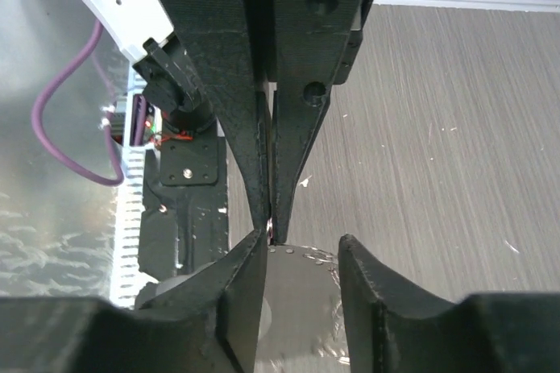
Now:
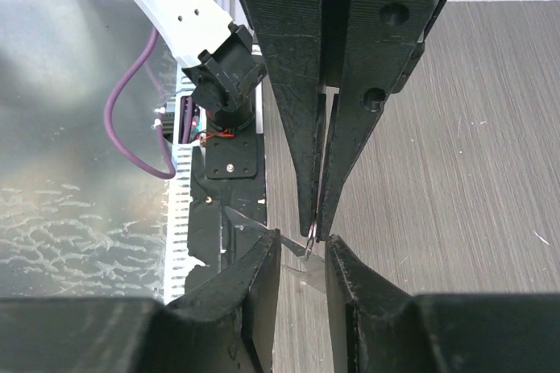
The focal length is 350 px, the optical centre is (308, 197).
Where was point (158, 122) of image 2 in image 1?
[106, 121]
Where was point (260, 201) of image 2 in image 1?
[221, 209]
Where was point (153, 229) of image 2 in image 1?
[98, 242]
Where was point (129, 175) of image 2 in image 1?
[70, 181]
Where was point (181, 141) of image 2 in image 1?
[133, 143]
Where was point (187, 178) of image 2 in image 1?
[139, 185]
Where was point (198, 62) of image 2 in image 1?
[144, 52]
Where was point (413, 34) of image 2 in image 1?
moved
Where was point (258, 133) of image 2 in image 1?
[219, 136]
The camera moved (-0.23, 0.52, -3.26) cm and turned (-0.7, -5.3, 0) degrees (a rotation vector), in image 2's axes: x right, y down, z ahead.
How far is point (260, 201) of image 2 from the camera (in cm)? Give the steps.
Same point in image 1: (221, 209)
Lens distortion: small
Without the rotation = (221, 209) rotated by (0.7, 5.3, 0) degrees = (255, 205)
Shift in x = 255 - 260 = -5 px, too small to triangulate
Depth: about 47.1 cm
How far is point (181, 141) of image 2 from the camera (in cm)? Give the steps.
Same point in image 1: (133, 143)
Lens distortion: small
Without the rotation = (133, 143) rotated by (0.7, 5.3, 0) degrees = (172, 141)
Shift in x = 172 - 181 = -9 px, too small to triangulate
Depth: about 49.4 cm
